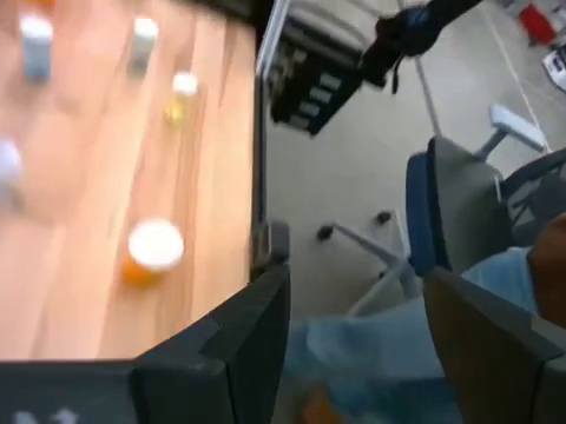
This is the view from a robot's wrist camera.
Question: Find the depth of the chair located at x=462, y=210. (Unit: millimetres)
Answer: 1173 mm

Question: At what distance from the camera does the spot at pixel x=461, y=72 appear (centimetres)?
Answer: 314.9 cm

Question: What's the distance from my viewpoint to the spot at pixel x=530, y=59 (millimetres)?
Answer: 4378 mm

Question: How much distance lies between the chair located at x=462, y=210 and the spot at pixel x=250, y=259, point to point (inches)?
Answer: 37.4 in

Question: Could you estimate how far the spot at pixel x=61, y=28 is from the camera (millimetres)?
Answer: 488 mm

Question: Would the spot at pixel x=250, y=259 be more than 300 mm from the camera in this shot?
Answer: yes

